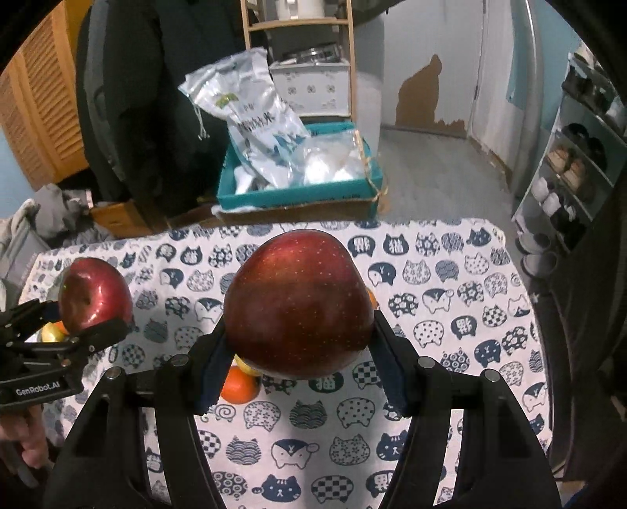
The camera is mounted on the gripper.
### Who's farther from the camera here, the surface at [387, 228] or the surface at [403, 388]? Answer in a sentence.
I think the surface at [387, 228].

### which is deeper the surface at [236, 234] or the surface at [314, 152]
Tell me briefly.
the surface at [314, 152]

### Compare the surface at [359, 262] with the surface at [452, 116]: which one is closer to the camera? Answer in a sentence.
The surface at [359, 262] sits closer.

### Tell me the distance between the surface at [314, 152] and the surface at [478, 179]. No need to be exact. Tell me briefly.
Roughly 112cm in a straight line.

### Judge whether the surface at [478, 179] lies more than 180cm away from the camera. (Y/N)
N.

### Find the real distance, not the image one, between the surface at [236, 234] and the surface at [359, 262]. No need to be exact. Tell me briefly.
approx 19cm

